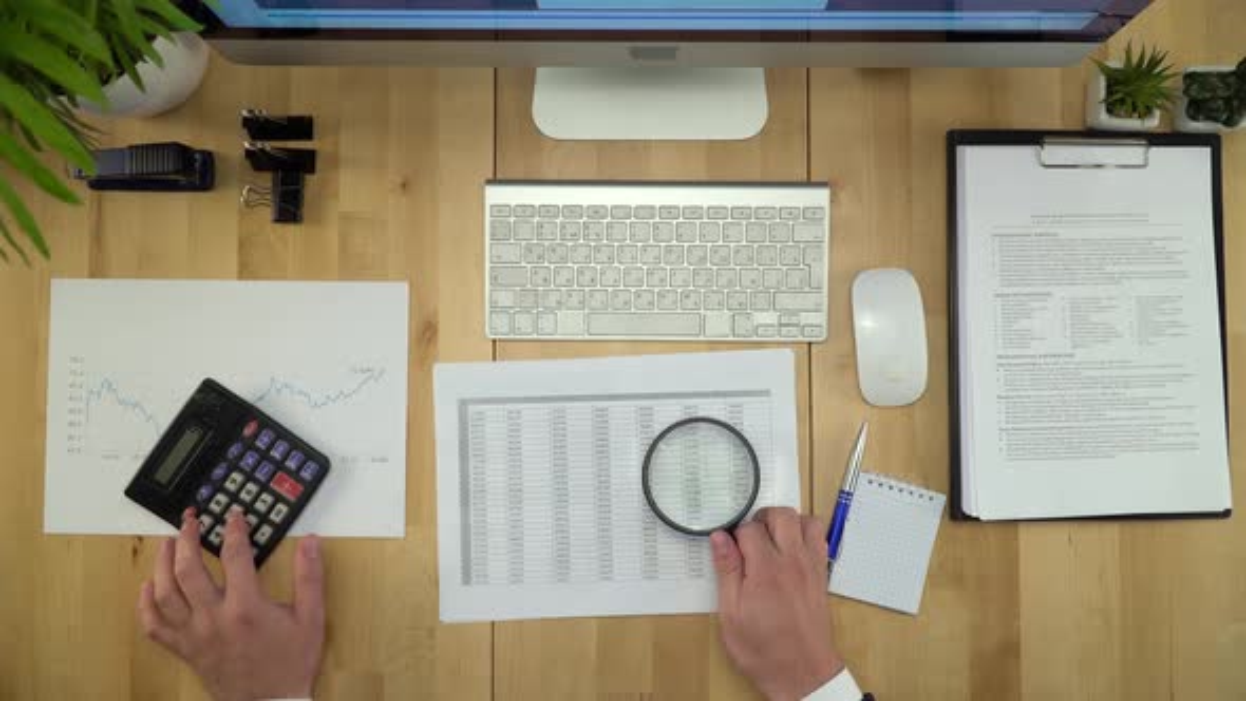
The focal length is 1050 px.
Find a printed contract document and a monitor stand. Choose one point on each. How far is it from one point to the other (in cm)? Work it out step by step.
Printed contract document: at (1088, 336), depth ≈ 85.6 cm
Monitor stand: at (649, 102), depth ≈ 85.9 cm
Offset across the image ≈ 40.6 cm
Depth offset = 85.9 - 85.6 = 0.3 cm
Distance = √(offset across the image² + depth offset²) = √(40.6² + 0.3²) = 40.6 cm
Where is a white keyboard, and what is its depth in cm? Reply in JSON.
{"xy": [657, 262], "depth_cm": 85.6}
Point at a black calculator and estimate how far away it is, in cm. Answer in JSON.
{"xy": [229, 469], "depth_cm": 85.6}
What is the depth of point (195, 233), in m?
0.88
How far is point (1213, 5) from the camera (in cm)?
87.2
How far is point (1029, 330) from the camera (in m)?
0.86
